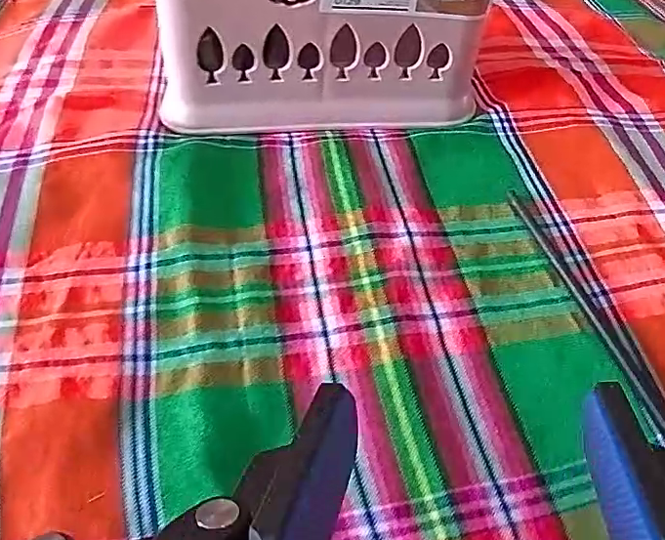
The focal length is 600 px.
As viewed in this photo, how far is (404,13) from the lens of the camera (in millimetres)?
226

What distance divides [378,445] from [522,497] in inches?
1.71

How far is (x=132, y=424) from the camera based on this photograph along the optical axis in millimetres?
168

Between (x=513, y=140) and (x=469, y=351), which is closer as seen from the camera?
(x=469, y=351)

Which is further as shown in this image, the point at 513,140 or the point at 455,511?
the point at 513,140

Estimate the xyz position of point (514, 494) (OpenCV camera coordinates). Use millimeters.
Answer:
(49, 64, 156)

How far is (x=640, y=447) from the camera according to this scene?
0.277 feet

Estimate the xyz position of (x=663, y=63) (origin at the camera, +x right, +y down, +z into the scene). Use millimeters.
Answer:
(203, -131, 319)

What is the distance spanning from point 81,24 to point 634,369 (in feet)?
1.111

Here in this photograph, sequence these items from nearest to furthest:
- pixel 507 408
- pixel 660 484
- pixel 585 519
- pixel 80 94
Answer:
pixel 660 484 < pixel 585 519 < pixel 507 408 < pixel 80 94

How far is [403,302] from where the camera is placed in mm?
197

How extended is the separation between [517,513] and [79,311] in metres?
0.151

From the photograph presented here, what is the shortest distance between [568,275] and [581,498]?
0.272ft

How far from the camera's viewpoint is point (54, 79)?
0.278 metres

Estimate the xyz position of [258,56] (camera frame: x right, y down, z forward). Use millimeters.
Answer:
(-33, -87, 237)

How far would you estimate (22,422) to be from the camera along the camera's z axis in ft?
0.539

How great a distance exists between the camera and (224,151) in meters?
0.244

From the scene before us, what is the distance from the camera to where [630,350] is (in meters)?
0.186

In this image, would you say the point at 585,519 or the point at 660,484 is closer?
the point at 660,484

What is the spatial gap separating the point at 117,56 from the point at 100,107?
48 mm

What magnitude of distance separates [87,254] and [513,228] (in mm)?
161

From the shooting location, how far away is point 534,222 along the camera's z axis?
22.4cm

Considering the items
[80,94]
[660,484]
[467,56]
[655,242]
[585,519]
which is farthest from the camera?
[80,94]
